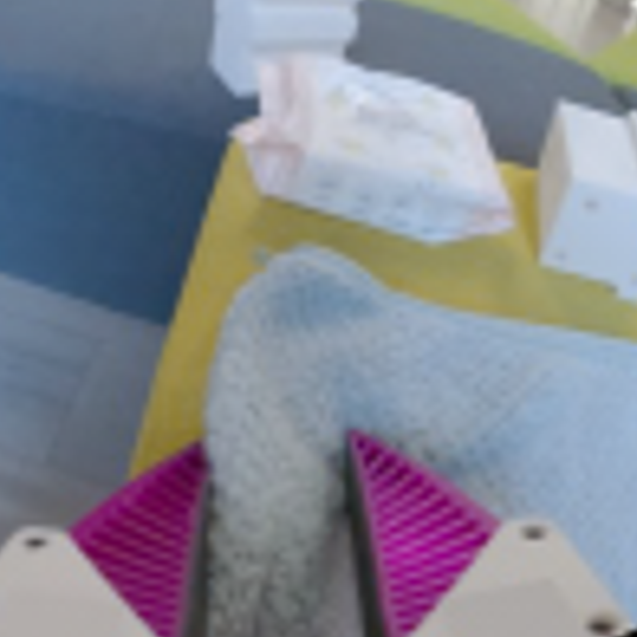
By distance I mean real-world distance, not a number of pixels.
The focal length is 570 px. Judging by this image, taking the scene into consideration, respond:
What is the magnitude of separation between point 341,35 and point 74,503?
0.55 m

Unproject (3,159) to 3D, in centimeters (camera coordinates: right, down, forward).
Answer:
(-32.2, -15.4, 50.1)

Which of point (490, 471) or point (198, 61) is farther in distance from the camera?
point (198, 61)

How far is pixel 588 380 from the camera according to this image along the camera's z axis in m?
0.24

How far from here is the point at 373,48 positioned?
1.952 ft

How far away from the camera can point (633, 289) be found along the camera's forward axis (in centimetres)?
30.9

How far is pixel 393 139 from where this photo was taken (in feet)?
0.98

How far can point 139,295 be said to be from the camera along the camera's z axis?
683 mm

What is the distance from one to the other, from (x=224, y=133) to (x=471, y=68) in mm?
359

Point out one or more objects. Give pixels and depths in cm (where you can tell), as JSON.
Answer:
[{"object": "yellow cloth", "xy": [243, 276]}, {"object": "white cloth", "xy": [542, 451], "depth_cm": 21.7}, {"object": "pale grey-blue towel", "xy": [549, 406], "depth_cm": 22.8}]

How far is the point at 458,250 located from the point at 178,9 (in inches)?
18.25

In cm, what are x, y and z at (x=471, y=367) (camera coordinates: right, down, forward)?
(6.3, 2.1, 22.9)

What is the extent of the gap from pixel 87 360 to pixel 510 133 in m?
0.57

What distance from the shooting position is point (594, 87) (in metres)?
0.71

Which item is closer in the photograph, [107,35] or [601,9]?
[107,35]

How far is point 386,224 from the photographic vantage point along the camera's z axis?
0.30m

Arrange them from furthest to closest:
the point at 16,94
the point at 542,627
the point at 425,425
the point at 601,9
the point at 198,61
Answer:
the point at 601,9
the point at 198,61
the point at 16,94
the point at 425,425
the point at 542,627

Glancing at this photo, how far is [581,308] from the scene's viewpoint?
0.30 m
